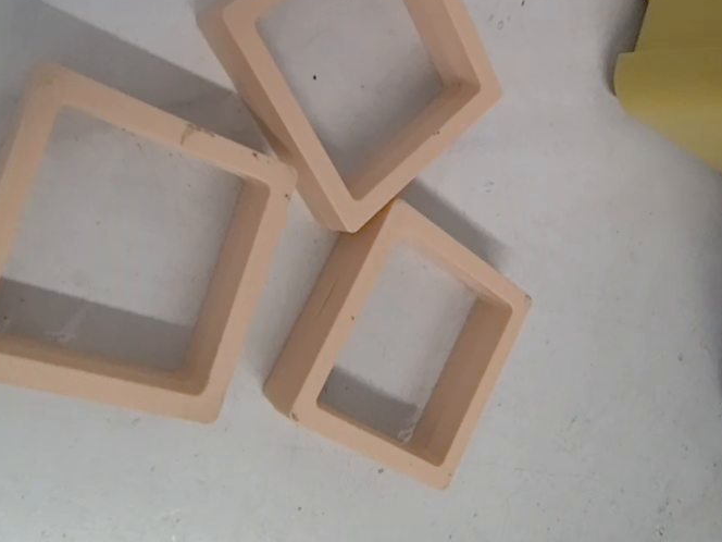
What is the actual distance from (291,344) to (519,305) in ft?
0.271

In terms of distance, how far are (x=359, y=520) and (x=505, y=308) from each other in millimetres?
86

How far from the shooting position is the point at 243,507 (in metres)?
0.235

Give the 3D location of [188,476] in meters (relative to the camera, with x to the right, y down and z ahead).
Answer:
(-0.051, 0.057, 0.223)

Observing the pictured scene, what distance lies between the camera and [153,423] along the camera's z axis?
0.700 feet

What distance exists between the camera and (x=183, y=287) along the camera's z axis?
20.9 cm

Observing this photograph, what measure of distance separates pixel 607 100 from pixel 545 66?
37 millimetres

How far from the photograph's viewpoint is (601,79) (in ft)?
0.942

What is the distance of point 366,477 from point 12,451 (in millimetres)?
117

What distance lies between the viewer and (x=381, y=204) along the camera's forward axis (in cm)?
21.9

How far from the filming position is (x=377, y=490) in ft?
0.867

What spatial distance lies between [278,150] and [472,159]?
0.264ft

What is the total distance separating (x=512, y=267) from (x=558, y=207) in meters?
0.030

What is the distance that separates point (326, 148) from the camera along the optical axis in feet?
0.739

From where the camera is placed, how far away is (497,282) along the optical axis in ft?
0.822

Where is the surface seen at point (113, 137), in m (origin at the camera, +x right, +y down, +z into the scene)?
(-0.065, -0.033, 0.190)

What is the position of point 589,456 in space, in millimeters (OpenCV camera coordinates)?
(100, 74, 326)

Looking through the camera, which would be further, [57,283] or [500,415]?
[500,415]

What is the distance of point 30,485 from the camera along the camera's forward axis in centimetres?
19.8
